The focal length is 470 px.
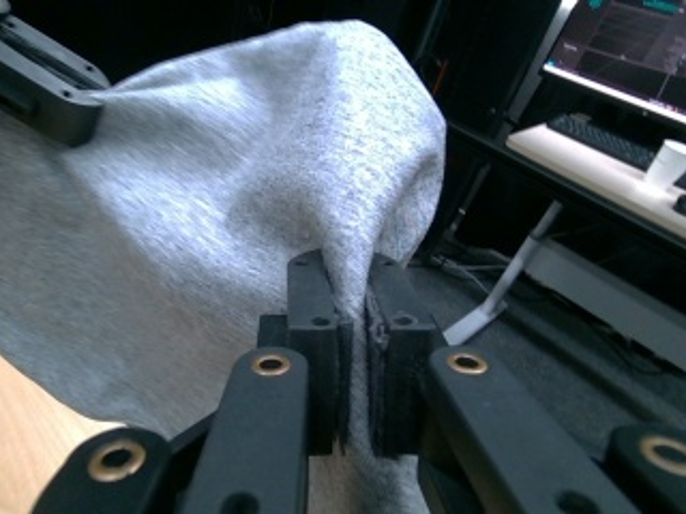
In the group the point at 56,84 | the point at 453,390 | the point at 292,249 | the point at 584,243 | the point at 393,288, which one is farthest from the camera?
the point at 584,243

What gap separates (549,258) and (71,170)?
162.3 centimetres

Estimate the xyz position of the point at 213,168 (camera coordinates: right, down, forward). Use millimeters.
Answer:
(-46, -31, 160)

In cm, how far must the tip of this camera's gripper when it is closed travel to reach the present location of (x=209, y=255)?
4.8

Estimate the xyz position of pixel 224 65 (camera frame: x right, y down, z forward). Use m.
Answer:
(-0.043, -0.070, 0.165)

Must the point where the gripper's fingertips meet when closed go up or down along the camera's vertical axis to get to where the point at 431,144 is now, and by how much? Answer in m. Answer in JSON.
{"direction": "up", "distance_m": 0.038}

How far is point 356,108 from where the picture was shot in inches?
4.94

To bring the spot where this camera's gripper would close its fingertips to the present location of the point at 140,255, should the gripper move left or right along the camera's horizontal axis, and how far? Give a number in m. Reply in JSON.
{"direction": "left", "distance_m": 0.067}

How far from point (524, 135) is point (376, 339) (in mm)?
1190

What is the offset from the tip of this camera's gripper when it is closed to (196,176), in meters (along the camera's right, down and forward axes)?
(-0.050, -0.035, 0.047)

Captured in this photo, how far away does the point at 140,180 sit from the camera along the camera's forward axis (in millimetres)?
157

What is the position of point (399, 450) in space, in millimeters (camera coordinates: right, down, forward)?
(10, 35, 85)

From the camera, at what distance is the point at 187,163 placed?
0.161 m

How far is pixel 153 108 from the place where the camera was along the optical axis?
159 millimetres

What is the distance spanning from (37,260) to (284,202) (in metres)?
0.126

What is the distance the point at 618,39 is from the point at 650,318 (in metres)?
0.804

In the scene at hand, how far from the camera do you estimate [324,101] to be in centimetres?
13.3

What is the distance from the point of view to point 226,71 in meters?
0.165

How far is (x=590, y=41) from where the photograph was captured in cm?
132.6

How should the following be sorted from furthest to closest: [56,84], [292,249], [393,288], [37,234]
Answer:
1. [37,234]
2. [56,84]
3. [292,249]
4. [393,288]

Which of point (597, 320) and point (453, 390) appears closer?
point (453, 390)

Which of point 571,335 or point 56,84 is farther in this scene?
point 571,335

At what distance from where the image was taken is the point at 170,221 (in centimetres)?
15.2

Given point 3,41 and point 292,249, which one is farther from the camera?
point 3,41

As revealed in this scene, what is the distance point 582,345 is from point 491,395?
2005 mm

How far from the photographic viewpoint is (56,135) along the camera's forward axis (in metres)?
0.157

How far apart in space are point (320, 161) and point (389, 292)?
1.64 inches
